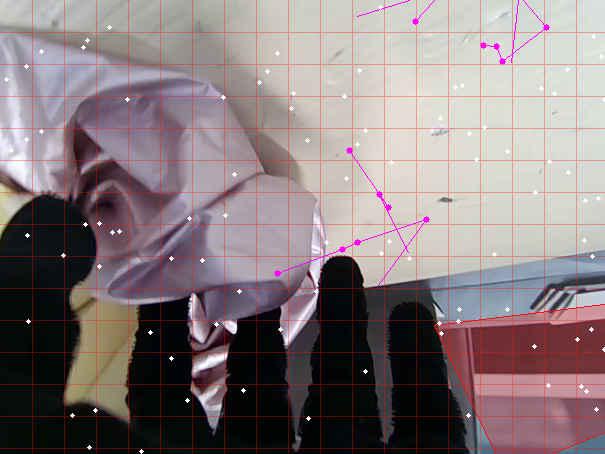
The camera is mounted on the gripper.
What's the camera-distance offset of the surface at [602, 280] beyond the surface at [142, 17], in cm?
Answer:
34.0 centimeters
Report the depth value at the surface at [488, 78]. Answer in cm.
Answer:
16.7 centimeters
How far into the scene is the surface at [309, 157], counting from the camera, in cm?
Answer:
21.6 centimeters
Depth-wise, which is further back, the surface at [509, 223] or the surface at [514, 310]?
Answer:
The surface at [514, 310]
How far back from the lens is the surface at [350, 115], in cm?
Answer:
18.4 centimeters
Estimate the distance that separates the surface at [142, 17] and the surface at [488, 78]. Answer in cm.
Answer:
15.1 centimeters
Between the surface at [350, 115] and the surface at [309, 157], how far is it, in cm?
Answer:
4.1 centimeters
